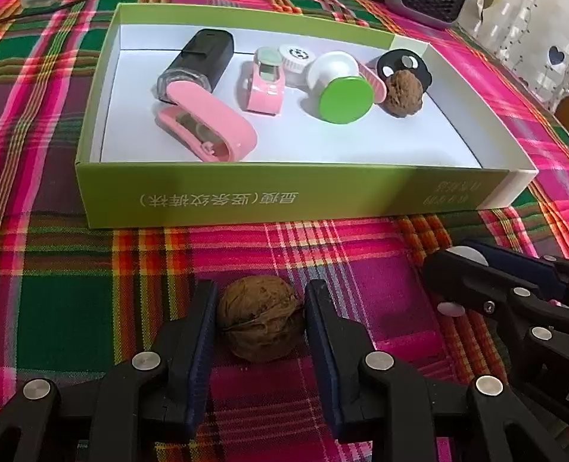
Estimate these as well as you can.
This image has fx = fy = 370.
Find the distance between point (119, 246) and the camera.
129 millimeters.
is point (44, 162) further away than 80 millimeters from cam
Answer yes or no.
Yes.
What's the spatial distance between point (106, 190) and point (121, 386)?
70 millimeters.
